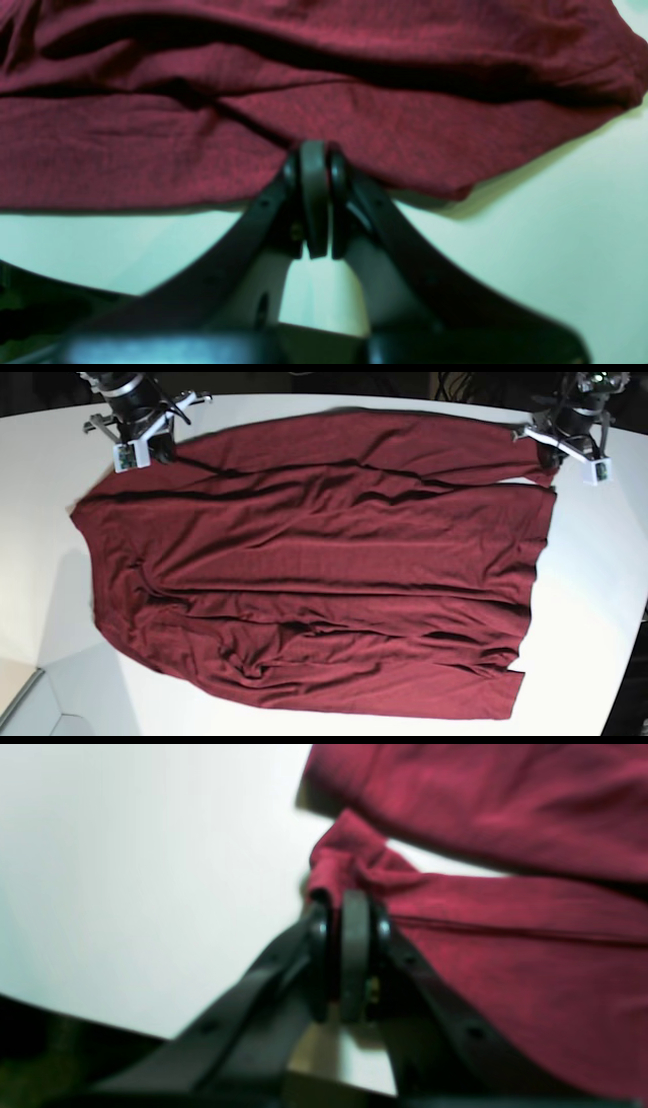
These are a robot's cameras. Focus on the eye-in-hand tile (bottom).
Query: How far from the camera would you say the t-shirt located at (543, 962) is (centimetres)? Answer in a sentence.
Result: It's 12.8 centimeters away.
Query: Report the depth value at the spot at pixel (516, 859). Use centimetres. Tell me briefly.
Result: Around 12.7 centimeters.
Query: What's the depth to the spot at pixel (55, 991) (centimetres)? Tell me briefly.
Result: 11.9 centimeters or so.
